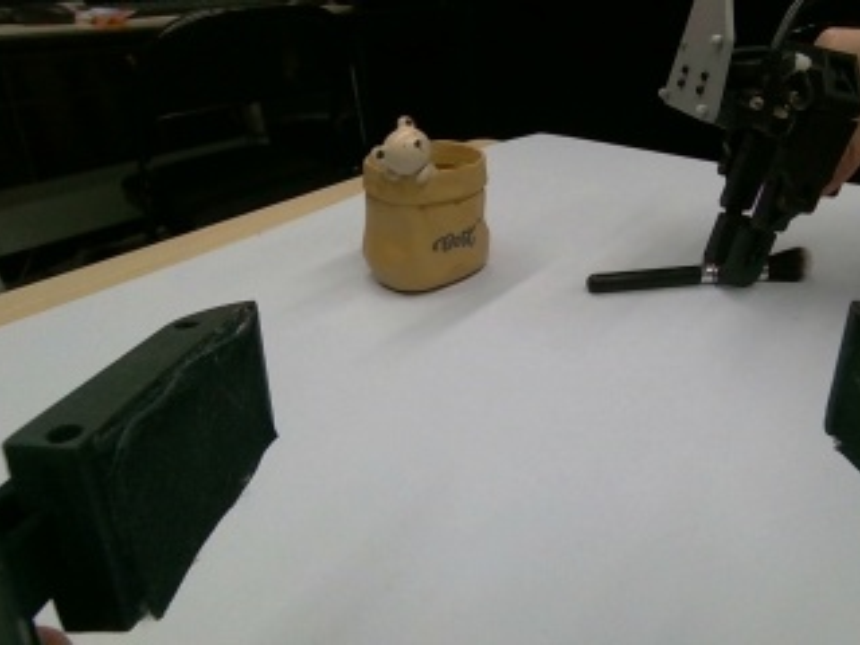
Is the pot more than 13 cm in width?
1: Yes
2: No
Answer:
2
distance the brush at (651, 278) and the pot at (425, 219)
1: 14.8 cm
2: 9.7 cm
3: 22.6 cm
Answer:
1
